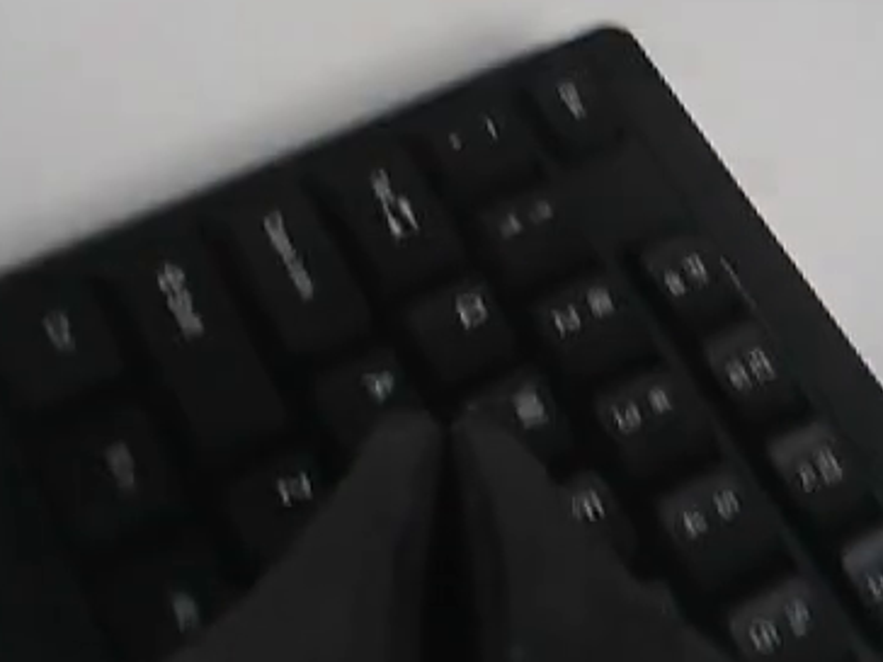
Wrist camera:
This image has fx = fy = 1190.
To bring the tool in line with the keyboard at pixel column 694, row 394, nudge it right.
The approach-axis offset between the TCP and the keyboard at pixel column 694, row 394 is 6.9 cm.
